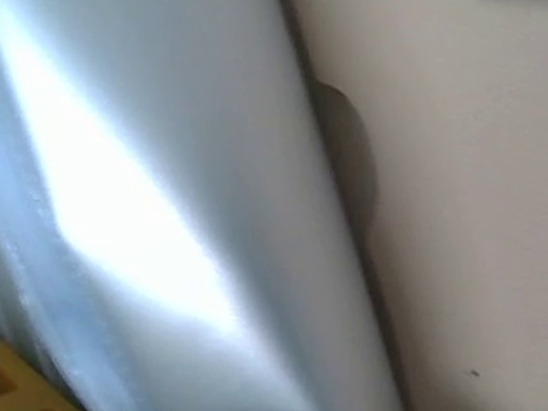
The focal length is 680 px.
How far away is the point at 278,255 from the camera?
3.27 inches

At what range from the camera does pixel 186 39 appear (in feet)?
0.273

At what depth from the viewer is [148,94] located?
0.274 feet

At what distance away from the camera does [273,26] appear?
0.288 feet

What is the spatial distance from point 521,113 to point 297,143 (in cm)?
2.8

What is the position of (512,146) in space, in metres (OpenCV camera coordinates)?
(0.026, -0.006, 0.072)

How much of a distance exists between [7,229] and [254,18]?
2.23 inches

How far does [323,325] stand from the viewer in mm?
84

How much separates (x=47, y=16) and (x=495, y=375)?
68 mm

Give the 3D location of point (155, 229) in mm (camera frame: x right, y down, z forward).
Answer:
(-14, 3, 86)

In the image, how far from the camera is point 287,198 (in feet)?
0.276

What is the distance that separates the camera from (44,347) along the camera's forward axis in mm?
123

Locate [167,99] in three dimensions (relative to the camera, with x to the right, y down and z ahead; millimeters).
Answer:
(-12, -12, 83)

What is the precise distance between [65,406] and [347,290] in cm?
6.3

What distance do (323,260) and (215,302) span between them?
0.047 ft

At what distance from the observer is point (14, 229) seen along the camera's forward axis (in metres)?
0.114

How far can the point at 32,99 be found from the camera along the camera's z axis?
3.45 inches

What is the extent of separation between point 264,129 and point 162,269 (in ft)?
0.070
